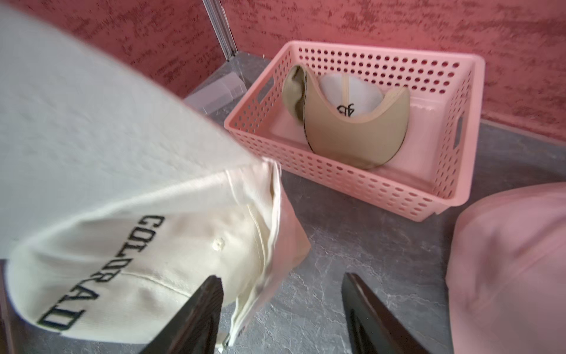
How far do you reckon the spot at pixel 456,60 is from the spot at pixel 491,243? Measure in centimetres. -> 26.7 cm
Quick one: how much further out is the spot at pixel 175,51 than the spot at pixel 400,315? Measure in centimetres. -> 32.5 cm
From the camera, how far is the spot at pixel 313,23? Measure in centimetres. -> 43.9 cm
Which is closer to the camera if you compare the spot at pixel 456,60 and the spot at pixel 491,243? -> the spot at pixel 491,243
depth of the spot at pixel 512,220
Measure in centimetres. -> 19.0 cm
